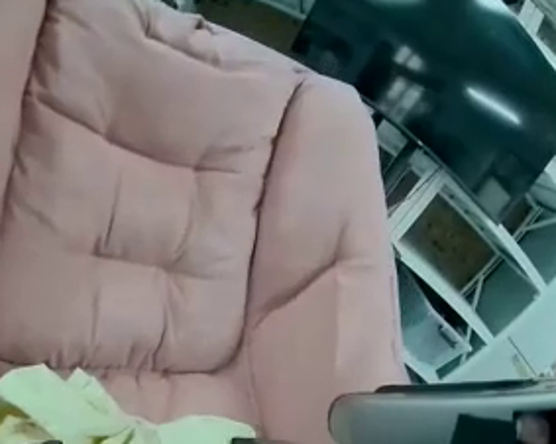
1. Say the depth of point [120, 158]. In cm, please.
Approximately 33 centimetres.
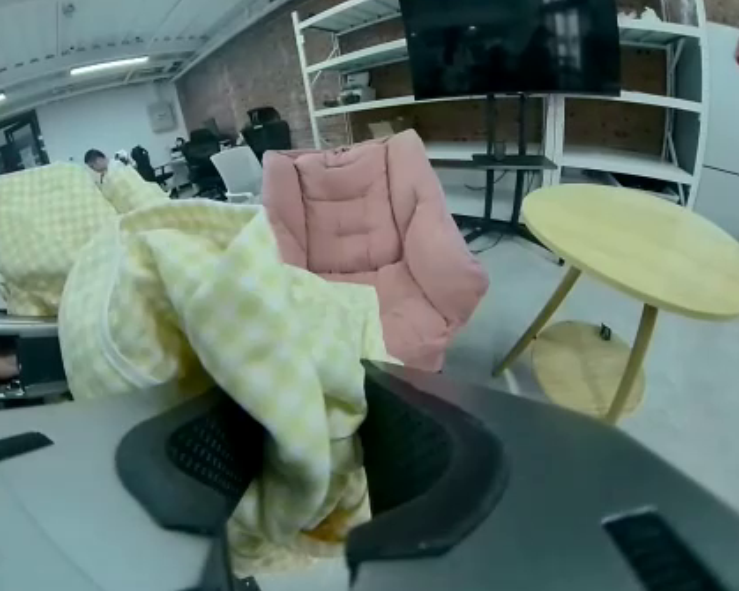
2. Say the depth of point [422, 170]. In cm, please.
Approximately 89 centimetres.
